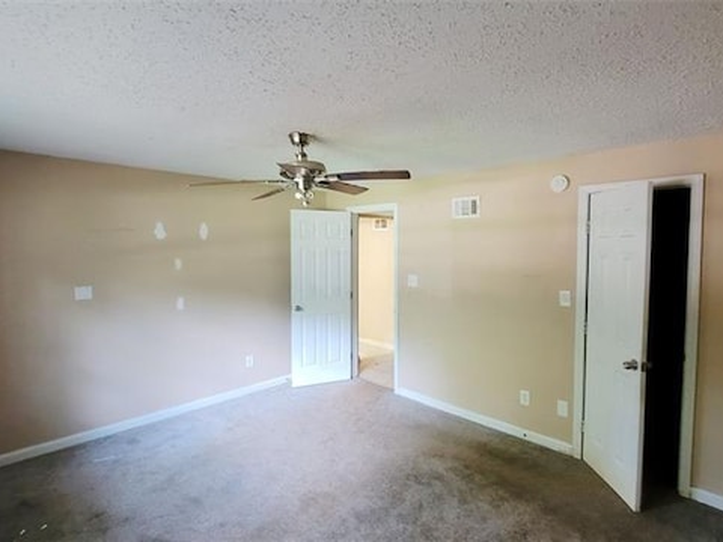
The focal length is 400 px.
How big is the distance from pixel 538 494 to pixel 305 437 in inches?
71.4

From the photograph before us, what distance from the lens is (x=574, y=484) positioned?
2.60m

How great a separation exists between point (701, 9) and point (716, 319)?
196cm

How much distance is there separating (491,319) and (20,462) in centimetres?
374

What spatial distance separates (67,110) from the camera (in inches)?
82.7

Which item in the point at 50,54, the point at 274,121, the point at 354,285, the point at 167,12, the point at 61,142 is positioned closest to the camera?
the point at 167,12

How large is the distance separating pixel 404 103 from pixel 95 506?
2923mm

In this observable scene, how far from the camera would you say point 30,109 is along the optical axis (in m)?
2.09

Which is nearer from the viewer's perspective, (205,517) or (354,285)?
(205,517)

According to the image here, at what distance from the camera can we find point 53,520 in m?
2.42

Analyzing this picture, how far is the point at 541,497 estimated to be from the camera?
97.2 inches

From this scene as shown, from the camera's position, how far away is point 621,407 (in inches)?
97.1

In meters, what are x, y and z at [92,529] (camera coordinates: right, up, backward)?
(-1.49, -1.44, -2.34)

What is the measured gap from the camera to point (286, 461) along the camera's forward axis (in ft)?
9.85

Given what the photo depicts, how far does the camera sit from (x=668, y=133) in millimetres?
2285

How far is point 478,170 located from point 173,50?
103 inches

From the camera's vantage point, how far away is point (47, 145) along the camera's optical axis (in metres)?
2.83

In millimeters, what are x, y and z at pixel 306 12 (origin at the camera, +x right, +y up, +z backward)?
(-157, 752, -1188)

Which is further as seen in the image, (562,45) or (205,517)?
(205,517)

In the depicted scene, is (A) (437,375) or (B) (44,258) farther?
(A) (437,375)

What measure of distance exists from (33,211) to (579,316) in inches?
160

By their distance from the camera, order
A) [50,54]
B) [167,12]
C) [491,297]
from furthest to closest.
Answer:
[491,297], [50,54], [167,12]

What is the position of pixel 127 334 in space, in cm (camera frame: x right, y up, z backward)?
(-199, -55, -358)
